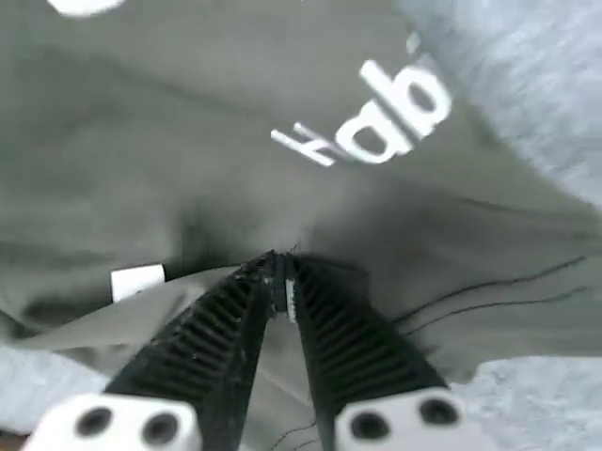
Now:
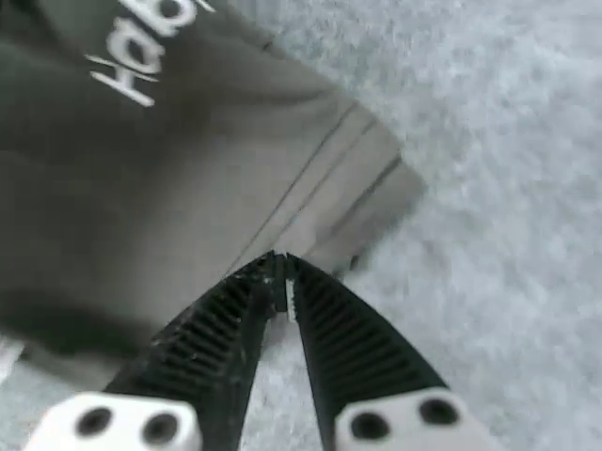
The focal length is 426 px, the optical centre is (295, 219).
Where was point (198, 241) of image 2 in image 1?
hidden
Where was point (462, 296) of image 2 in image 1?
[580, 376]
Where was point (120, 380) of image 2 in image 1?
on the gripper
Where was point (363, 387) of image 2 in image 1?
on the gripper
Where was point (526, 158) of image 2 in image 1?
out of view
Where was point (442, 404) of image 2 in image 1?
on the gripper
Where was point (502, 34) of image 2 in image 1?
out of view
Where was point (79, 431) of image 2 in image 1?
on the gripper
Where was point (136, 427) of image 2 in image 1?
on the gripper
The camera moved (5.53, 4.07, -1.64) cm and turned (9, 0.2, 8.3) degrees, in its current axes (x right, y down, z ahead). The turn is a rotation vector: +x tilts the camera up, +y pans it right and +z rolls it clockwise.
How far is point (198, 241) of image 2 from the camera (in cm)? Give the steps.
Same point in image 1: hidden, so can't triangulate
Depth ≈ 17.1 cm
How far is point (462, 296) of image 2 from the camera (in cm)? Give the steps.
Same point in image 1: (580, 376)
Lens distortion: small
Corrected for the turn = (580, 376) rotated by (-9, -0.2, -8.3) degrees = (623, 409)
Disparity in x = 623 - 462 = 161 px
Pixels from centre = 623 - 295 = 328 px
Depth = (focal length · move right - pixels from centre · move ahead) / disparity = (426 · 5.53 - 328 · (-1.64)) / 161 = (2355.78 - (-537.92)) / 161 = 2893.7 / 161 = 18.0 cm
